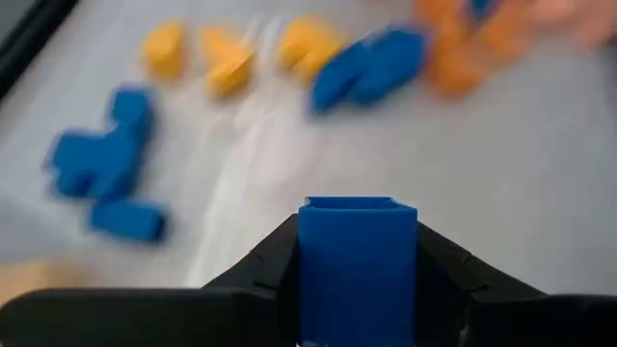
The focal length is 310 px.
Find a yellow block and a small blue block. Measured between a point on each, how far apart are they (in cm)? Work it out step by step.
Yellow block: pixel (164, 48), depth ≈ 31.7 cm
Small blue block: pixel (337, 77), depth ≈ 33.2 cm
Offset across the image ≈ 18.0 cm
Depth offset = 33.2 − 31.7 = 1.5 cm
Total distance = √(offset across the image² + depth offset²) = √(18.0² + 1.5²) = 18.1 cm
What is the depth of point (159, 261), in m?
0.270
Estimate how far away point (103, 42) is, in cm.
34.6
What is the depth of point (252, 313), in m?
0.046
